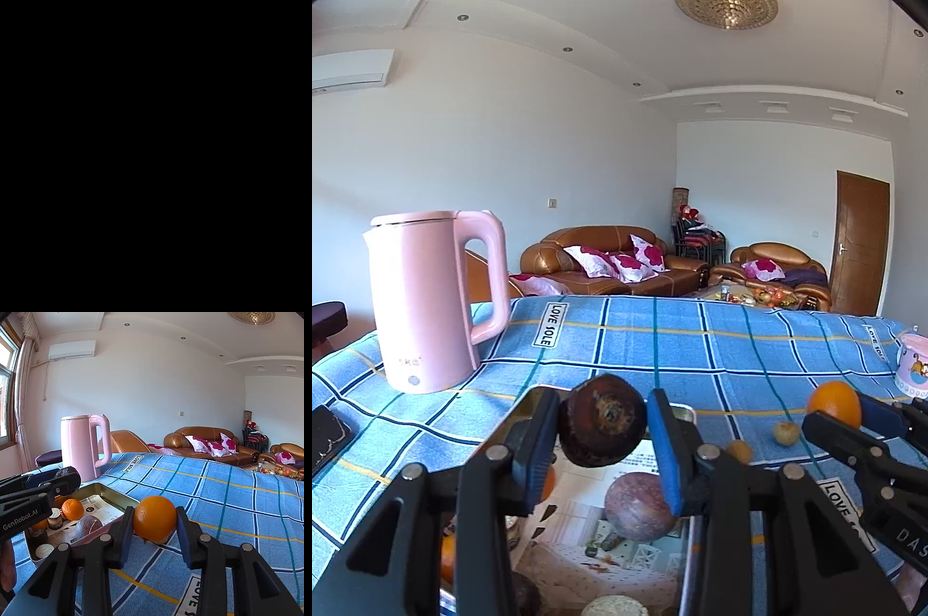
**Depth-wise, which is further back, the dark brown round fruit @ (603, 420) or the purplish round fruit @ (640, 505)?**
The purplish round fruit.

**Depth-wise, which is further back, the pink kettle @ (431, 304) or the spot at pixel (598, 158)?**
The spot at pixel (598, 158).

**Depth-wise, which is further back, the spot at pixel (515, 249) or the spot at pixel (795, 193)?**
The spot at pixel (795, 193).

**Depth-wise, which is further back, the spot at pixel (704, 257) or the spot at pixel (563, 130)?**
The spot at pixel (704, 257).

**Depth-wise, which is further back, the spot at pixel (488, 184) or the spot at pixel (843, 226)?**
The spot at pixel (843, 226).

**The spot at pixel (515, 249) from the spot at pixel (488, 184), distance? [centimetres] Roughly is fine. Spell it out.**
Sixty-four centimetres.

